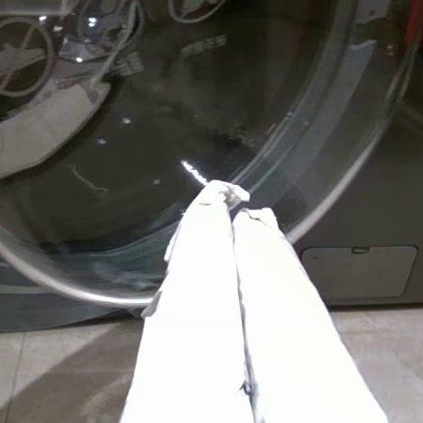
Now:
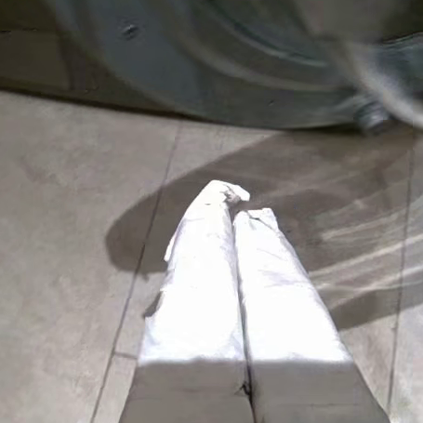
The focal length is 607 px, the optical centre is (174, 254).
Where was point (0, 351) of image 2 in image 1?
out of view
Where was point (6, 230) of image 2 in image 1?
out of view
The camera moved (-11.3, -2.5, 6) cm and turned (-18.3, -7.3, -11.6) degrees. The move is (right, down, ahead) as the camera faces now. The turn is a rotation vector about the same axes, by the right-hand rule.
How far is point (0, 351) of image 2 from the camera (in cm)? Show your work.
Match in image 1: out of view, so can't triangulate
Depth by eye ≈ 76.6 cm
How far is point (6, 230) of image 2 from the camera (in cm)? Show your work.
Match in image 1: out of view, so can't triangulate
Depth by eye ≈ 84.7 cm
